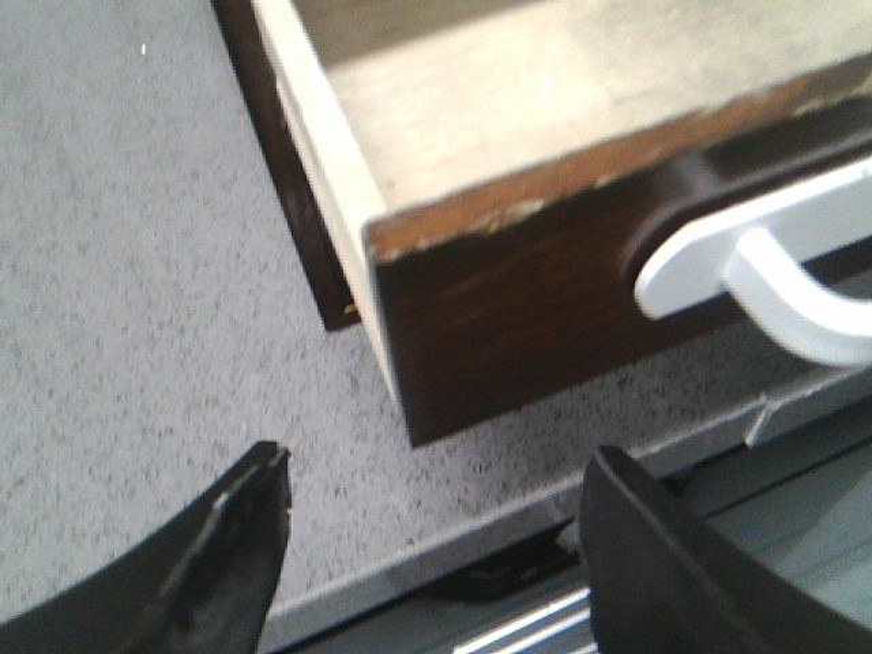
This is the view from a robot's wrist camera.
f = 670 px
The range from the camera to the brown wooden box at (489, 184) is 5in.
